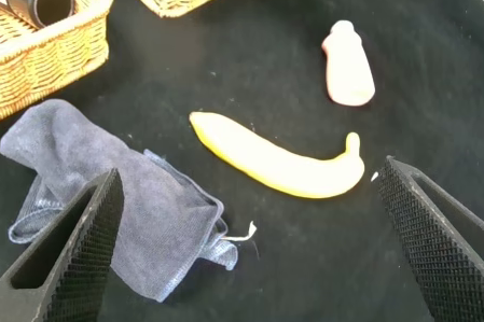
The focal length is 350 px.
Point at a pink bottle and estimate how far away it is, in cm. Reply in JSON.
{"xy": [348, 71], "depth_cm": 39.4}
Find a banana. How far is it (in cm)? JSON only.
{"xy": [305, 177], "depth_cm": 31.8}
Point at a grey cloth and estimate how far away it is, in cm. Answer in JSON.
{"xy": [173, 227], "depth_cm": 24.1}
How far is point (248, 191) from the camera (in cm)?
32.9
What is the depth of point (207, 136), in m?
0.318
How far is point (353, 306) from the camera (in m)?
0.311
